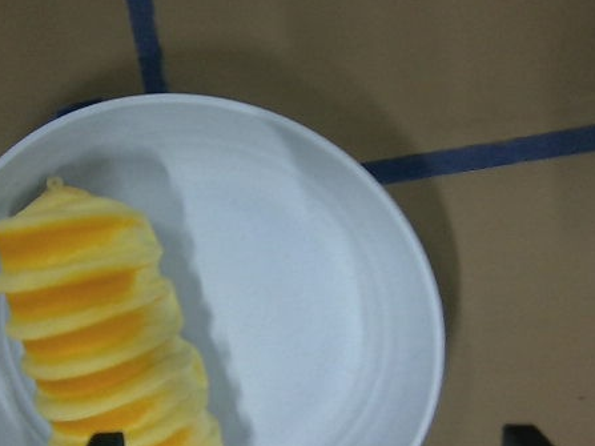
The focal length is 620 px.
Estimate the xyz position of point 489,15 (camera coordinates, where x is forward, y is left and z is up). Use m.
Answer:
(0.226, -0.069, 0.075)

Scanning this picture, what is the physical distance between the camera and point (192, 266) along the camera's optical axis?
0.834ft

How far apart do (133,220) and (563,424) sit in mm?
199

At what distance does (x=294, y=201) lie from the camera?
0.800 ft

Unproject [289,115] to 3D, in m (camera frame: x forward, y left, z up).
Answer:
(0.239, 0.003, 0.042)

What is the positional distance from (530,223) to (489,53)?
0.221ft

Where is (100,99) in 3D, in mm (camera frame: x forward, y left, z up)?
(240, 77, 49)

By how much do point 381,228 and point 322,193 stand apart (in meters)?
0.03

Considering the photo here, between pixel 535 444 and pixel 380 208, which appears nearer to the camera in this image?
pixel 535 444

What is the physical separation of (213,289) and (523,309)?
0.13 metres

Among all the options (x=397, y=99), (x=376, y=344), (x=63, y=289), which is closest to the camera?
(x=63, y=289)

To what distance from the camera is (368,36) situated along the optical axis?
229 millimetres

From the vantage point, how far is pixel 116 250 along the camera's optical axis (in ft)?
0.72

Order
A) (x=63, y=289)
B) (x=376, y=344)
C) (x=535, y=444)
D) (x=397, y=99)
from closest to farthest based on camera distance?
(x=535, y=444)
(x=63, y=289)
(x=397, y=99)
(x=376, y=344)

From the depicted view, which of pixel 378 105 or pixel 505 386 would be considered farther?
pixel 505 386

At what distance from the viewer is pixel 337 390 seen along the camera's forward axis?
10.48 inches

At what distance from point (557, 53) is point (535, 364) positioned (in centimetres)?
12.5

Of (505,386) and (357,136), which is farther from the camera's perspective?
(505,386)

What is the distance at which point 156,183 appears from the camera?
0.24 metres

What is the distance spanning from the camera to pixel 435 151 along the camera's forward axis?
0.24 metres

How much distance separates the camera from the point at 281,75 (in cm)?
23.4

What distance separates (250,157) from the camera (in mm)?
234

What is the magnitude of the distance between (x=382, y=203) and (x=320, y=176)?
0.03 meters
